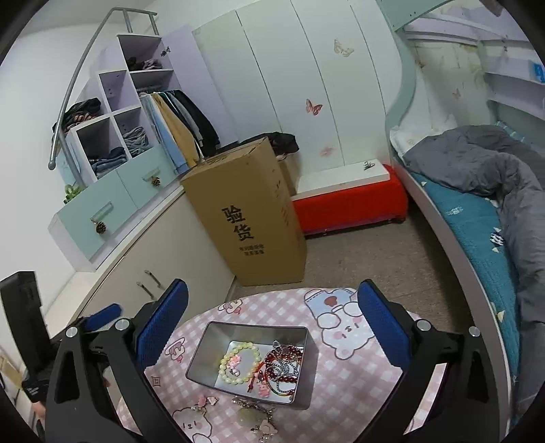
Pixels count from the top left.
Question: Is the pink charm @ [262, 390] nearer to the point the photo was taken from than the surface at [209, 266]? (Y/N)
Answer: Y

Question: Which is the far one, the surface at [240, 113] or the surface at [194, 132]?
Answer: It would be the surface at [240, 113].

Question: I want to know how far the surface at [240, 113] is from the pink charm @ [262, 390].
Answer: Roughly 1.61 m in a straight line.

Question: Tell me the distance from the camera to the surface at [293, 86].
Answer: I'd say 1.24 m.

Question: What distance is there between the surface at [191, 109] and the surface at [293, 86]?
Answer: The distance is about 0.72 m.

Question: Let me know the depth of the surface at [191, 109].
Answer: 1.22 m.

